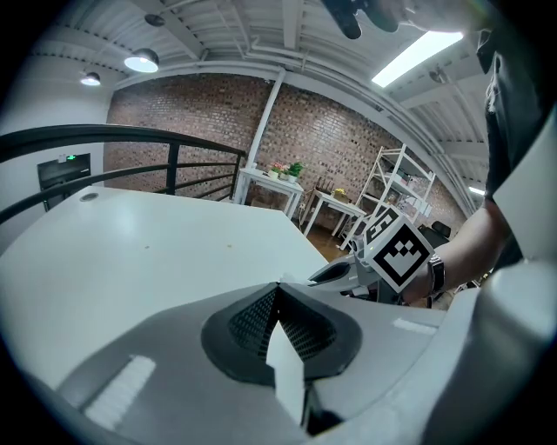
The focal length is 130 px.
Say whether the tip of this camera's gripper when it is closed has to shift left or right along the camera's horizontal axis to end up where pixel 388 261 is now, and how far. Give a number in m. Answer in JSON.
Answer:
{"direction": "right", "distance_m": 0.107}

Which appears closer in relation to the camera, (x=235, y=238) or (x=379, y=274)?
(x=379, y=274)

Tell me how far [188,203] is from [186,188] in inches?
108.24

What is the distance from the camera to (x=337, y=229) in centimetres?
254.2

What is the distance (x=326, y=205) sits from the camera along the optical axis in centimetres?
246.7

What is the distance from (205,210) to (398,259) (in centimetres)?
43.9

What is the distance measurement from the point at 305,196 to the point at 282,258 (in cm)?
222.9

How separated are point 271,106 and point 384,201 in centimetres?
252.4

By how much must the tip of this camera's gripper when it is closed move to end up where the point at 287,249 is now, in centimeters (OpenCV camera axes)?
(1.3, 2.2, 22.7)

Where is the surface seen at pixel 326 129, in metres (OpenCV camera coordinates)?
(0.813, -1.556, 1.928)

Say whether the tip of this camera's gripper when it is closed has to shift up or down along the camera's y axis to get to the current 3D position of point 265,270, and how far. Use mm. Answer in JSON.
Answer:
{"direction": "down", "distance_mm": 45}

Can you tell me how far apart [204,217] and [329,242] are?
2.307 meters

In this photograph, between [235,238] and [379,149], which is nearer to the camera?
[235,238]

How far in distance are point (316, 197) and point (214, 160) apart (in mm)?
2046

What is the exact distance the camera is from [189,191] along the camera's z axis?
2.462 metres

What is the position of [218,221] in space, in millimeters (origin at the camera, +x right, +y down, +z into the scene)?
(-169, 3, 341)

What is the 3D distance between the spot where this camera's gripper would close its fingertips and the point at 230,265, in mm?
153

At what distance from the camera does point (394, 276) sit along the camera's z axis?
108 millimetres

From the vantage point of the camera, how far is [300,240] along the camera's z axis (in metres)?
0.405

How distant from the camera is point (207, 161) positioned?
2213 millimetres

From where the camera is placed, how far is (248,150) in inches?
84.39

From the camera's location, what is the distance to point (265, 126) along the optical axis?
1.965 m

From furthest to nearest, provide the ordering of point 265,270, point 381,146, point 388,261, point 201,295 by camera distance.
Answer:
point 381,146
point 265,270
point 201,295
point 388,261

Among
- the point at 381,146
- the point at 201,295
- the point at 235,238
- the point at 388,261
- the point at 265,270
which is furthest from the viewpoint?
the point at 381,146

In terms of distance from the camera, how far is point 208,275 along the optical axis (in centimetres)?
18.8

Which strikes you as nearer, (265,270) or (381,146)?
(265,270)

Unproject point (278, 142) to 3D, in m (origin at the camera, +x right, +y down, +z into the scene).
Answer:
(-0.010, -1.344, 2.061)
